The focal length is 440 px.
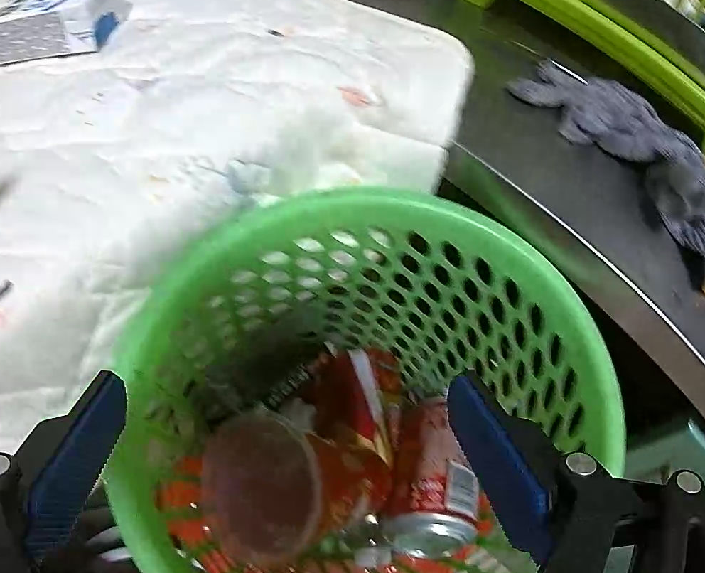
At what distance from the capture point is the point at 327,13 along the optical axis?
29.1cm

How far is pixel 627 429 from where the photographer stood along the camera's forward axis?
11.98 inches

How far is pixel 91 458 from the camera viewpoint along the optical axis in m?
0.081

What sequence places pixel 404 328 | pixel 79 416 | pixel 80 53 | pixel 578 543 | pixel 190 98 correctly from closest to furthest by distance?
pixel 578 543 < pixel 79 416 < pixel 190 98 < pixel 80 53 < pixel 404 328

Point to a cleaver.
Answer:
[662,8]

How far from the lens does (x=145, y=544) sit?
147 mm

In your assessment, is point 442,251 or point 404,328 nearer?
point 442,251

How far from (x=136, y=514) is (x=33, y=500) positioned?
120 millimetres

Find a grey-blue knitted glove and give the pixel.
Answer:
[655,158]

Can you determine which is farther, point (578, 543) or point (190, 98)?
point (190, 98)

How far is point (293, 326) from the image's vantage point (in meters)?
0.330

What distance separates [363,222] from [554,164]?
133 millimetres

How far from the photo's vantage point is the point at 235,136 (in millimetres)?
212

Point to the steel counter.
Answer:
[570, 143]

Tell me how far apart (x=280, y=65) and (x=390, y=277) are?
0.522ft

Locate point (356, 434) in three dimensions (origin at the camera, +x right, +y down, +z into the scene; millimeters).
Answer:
(5, 113, 322)

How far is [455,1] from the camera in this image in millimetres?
367

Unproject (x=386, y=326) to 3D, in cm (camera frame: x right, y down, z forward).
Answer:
(2.8, 3.3, 35.5)

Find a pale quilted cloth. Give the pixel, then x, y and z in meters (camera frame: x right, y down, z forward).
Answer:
[158,115], at (-0.105, -0.094, 0.210)

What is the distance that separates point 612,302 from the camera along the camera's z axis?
23.6 centimetres

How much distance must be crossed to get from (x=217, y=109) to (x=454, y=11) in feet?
0.908
